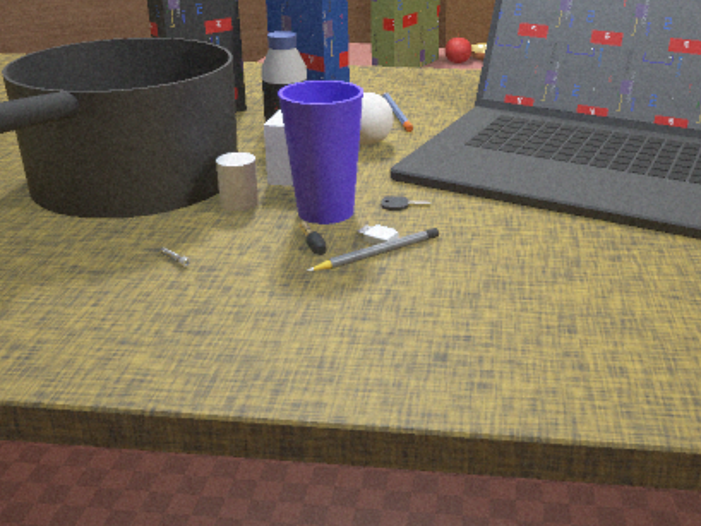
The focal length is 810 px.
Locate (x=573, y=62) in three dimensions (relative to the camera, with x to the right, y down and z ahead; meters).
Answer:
(0.257, -0.232, 0.902)

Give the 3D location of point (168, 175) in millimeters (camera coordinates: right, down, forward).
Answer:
(-157, -78, 722)

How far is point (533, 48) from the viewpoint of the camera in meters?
0.924

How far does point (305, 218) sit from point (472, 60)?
1286mm

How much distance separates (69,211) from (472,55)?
4.372 feet

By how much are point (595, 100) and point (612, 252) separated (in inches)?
12.27

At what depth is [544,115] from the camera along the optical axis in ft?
3.013

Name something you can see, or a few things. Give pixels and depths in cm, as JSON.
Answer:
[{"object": "pot", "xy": [107, 131], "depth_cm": 68.8}, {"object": "cup", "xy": [323, 146], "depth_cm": 66.4}, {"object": "pen", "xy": [377, 249], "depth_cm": 64.7}, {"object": "cylinder", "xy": [237, 180], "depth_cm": 72.1}]

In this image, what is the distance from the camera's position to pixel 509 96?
937mm

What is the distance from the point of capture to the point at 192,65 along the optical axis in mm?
844

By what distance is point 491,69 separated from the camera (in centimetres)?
94.8

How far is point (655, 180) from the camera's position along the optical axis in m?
0.741

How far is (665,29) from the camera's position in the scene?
2.806 feet

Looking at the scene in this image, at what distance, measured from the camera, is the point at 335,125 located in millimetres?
656
